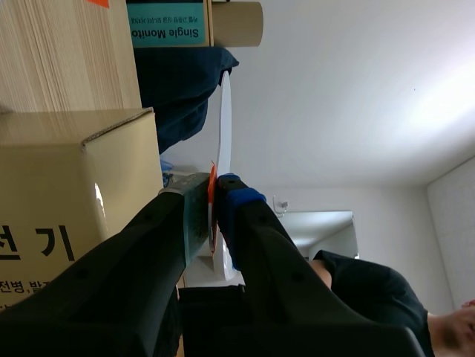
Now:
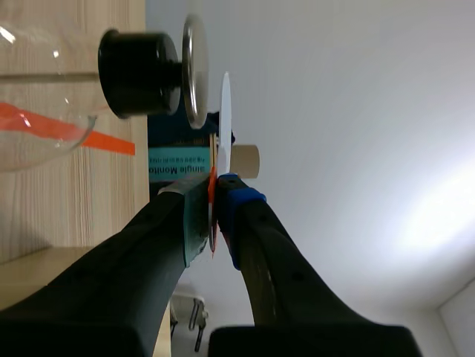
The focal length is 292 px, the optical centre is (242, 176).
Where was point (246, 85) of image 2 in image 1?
out of view
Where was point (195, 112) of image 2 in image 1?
moved
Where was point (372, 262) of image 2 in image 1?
[372, 144]
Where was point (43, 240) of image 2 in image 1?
[1, 105]
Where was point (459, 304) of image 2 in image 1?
[447, 183]
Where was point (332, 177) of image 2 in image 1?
[343, 50]
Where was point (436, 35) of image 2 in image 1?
out of view
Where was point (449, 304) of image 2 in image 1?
[437, 183]
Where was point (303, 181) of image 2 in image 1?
[310, 55]
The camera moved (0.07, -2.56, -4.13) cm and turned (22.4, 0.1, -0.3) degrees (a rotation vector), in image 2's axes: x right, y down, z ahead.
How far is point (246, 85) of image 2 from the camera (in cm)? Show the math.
In image 1: out of view, so can't triangulate
Estimated depth ≈ 99.5 cm
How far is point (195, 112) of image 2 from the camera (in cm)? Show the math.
In image 1: it moved, so can't triangulate
Estimated depth ≈ 12.3 cm
